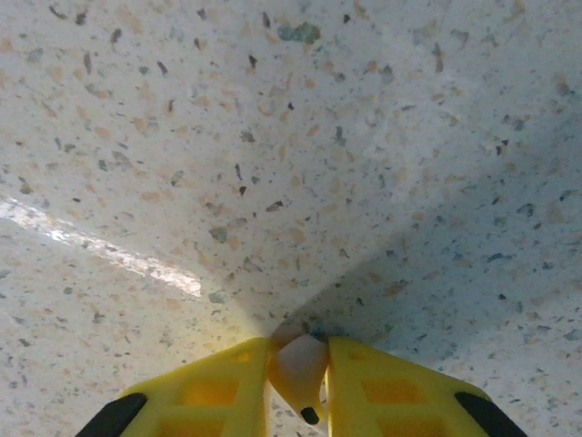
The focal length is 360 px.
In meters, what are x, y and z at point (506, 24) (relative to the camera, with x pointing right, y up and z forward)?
(0.039, 0.036, 0.063)

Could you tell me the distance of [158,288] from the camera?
0.283 ft

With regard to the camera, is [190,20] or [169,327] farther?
[169,327]

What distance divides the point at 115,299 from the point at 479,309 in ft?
0.296

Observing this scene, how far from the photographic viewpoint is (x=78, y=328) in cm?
9.1

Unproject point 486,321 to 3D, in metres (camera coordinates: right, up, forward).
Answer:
(0.049, -0.025, 0.089)

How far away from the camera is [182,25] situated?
64 millimetres

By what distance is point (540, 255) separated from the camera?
3.21 inches

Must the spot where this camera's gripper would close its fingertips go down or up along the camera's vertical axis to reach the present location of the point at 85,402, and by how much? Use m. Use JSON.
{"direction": "down", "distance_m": 0.018}

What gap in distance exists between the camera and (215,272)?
0.084 meters

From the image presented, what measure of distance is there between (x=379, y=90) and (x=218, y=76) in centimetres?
3.1

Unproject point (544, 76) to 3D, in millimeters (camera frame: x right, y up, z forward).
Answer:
(48, 28, 67)

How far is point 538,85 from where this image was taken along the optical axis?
0.067 metres

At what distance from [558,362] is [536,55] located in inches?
3.09

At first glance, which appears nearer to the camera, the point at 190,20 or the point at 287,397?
the point at 190,20

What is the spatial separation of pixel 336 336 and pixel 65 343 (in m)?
0.071

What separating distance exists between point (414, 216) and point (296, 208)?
0.085 ft

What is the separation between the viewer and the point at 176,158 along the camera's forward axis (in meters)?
0.074

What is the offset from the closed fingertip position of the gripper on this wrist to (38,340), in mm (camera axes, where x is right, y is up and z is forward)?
(-68, 3, 0)

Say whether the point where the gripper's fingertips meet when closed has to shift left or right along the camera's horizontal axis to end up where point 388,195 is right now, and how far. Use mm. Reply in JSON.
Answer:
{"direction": "right", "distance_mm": 19}

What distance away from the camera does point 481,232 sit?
7.9cm

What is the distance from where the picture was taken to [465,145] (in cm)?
7.2

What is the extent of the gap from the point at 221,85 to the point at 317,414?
0.079 meters

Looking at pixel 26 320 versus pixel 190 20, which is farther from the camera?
pixel 26 320

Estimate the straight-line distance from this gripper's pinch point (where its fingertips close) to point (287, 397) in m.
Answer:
0.012
